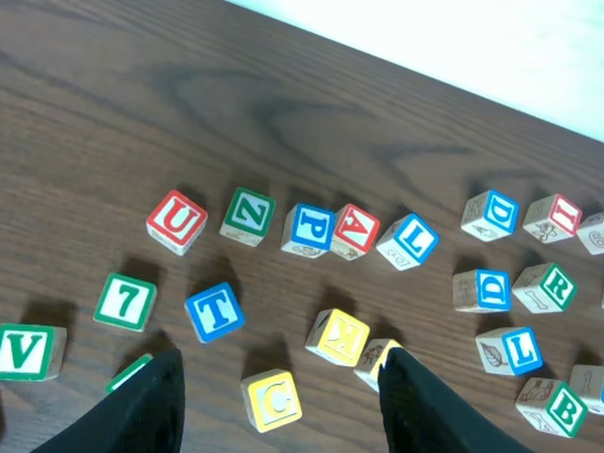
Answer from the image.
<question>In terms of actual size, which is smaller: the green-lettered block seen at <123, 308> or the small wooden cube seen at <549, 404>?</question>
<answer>the green-lettered block</answer>
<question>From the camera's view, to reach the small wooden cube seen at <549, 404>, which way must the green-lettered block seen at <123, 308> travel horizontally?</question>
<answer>right</answer>
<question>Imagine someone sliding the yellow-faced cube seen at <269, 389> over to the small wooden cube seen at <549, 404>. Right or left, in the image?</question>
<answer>right</answer>
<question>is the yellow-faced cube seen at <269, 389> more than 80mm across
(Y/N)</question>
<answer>N</answer>
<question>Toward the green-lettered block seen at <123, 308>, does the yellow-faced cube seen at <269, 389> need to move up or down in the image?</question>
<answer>up</answer>
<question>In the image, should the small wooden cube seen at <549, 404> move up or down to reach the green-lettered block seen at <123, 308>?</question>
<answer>up</answer>
